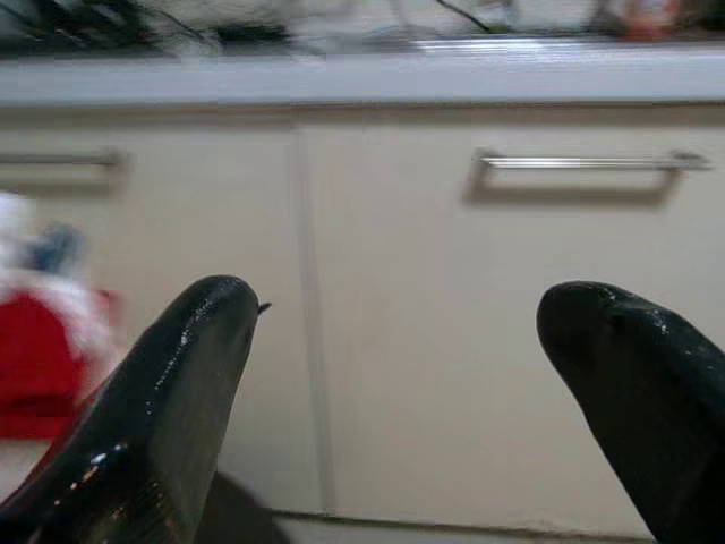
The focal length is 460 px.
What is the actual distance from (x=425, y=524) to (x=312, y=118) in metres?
0.650

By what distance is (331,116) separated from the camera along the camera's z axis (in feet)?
1.477

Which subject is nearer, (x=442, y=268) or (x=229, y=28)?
(x=442, y=268)

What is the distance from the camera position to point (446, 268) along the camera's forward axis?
0.509 metres

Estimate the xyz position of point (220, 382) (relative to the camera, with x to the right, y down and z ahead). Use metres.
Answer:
(-0.025, 0.020, 0.082)

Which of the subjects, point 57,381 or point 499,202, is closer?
point 57,381

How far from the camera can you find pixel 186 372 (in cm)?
6.6

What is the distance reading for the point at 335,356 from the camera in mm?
586

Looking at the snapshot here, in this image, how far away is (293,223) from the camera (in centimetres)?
50.9

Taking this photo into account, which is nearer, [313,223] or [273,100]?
[273,100]

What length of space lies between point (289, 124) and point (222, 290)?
403 millimetres

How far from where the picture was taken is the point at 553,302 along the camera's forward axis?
0.318 feet

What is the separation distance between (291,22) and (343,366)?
65.0 centimetres

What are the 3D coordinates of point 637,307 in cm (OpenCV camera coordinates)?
(4.7, 0.7, 7.7)

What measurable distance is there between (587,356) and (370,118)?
0.396m

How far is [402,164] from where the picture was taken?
18.24 inches

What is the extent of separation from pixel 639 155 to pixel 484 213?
5.97 inches

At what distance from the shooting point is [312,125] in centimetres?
45.7

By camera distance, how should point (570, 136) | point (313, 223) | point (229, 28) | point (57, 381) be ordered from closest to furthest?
point (57, 381)
point (570, 136)
point (313, 223)
point (229, 28)

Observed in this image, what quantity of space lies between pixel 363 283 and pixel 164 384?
0.472 meters

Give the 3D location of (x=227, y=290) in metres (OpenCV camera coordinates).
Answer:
(-0.026, 0.004, 0.089)

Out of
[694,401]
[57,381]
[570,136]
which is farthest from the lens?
[570,136]

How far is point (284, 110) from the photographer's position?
0.454 meters
